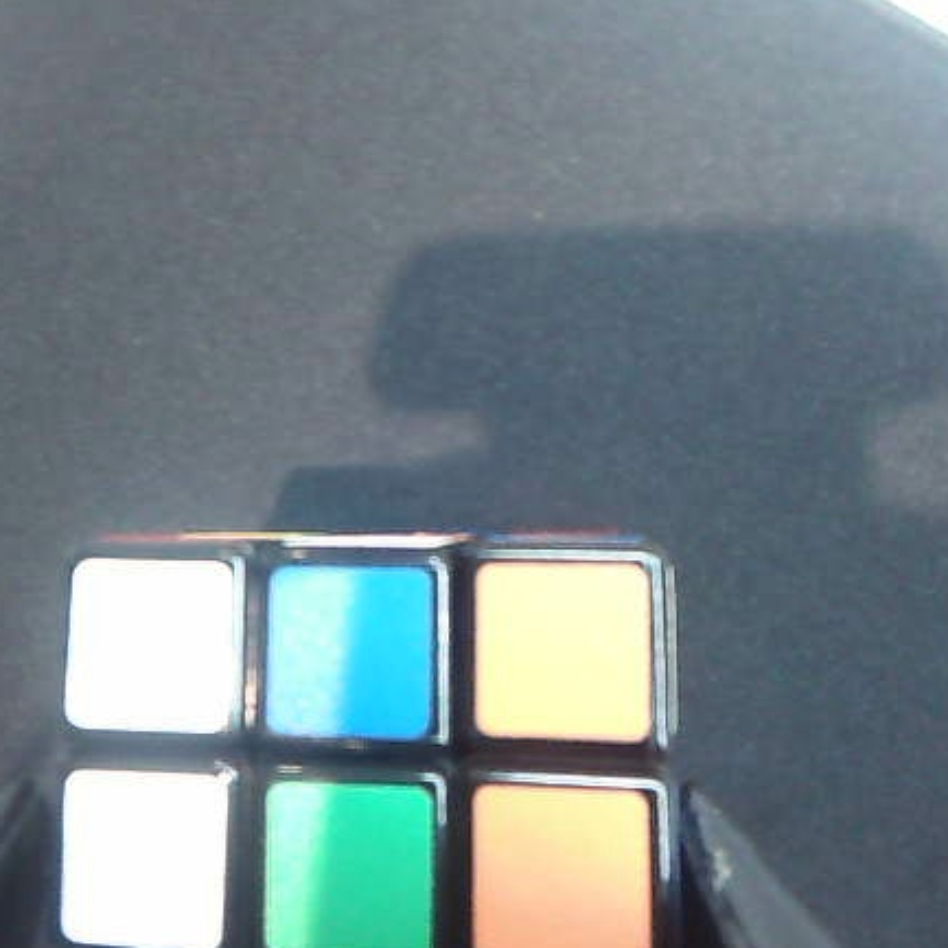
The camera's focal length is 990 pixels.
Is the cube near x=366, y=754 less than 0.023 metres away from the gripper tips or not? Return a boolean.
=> True
